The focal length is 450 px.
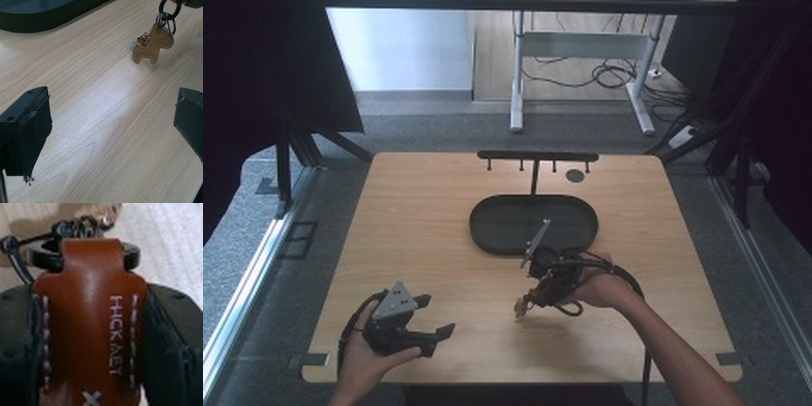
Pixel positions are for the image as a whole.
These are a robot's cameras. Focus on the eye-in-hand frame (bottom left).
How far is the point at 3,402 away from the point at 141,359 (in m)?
0.031

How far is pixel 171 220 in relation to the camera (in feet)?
0.605

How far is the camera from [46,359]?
0.284ft

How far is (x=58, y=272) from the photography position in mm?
85

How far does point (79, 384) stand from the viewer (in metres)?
0.086

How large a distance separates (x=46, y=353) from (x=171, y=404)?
0.025 m

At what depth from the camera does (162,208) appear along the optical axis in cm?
18.4

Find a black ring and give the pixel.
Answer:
[44, 251]

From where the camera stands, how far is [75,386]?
8.7cm

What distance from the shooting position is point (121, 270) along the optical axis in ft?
0.276

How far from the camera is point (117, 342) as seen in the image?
86mm

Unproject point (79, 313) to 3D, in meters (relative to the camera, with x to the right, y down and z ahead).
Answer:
(-0.004, 0.002, 0.084)

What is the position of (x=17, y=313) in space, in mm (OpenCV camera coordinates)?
(-16, 2, 82)
